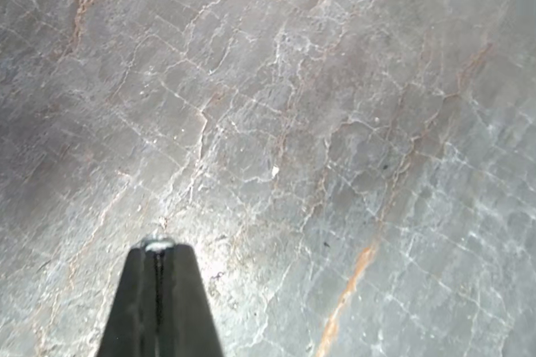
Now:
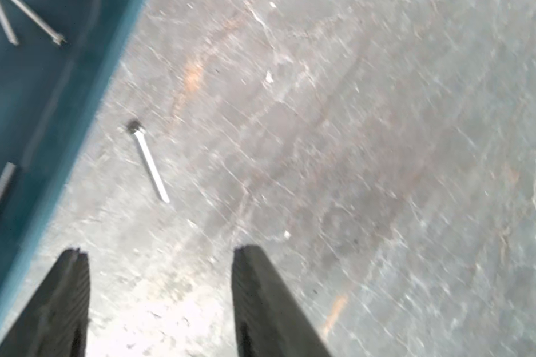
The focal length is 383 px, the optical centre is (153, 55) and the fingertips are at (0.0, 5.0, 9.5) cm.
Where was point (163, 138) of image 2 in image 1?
[63, 60]
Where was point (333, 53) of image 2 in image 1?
out of view
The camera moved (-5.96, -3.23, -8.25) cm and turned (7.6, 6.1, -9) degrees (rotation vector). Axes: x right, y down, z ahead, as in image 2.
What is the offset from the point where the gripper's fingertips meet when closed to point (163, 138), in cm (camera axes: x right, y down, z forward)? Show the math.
Match in image 1: (63, 60)
Lens distortion: small
Without the rotation = (63, 60) rotated by (-7.6, -6.1, 9) degrees = (14, 94)
Disparity in x = 14 - 163 = -149 px
Pixels from centre = 14 - 153 = -139 px
Depth = (focal length * move right - pixels from centre * move ahead) / disparity = (383 * (-5.96) - (-139) * (-8.25)) / (-149) = (-2282.68 - 1146.75) / (-149) = -3429.43 / (-149) = 23.0 cm
Right of the camera ~ 0.6 cm
Down from the camera ~ 4.7 cm
From the fingertips = (right, down, depth) - fingertips = (0.6, 4.7, 23.0) - (0.0, 5.0, 9.5) = (0.6, -0.3, 13.5) cm
If I closed now, would that point be between the fingertips? no
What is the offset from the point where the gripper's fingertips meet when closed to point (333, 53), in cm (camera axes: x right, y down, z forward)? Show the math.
Match in image 1: out of view, so can't triangulate
Estimated depth ~ 27.7 cm
Right of the camera = (x - centre x) * depth / focal length = (333 - 153) * 27.7 / 383 = 13.0 cm
Down from the camera = (y - centre y) * depth / focal length = (53 - 55) * 27.7 / 383 = -0.1 cm
From the fingertips = (right, down, depth) - fingertips = (13.0, -0.1, 27.7) - (0.0, 5.0, 9.5) = (13.0, -5.1, 18.2) cm
If I closed now, would that point be between the fingertips? no
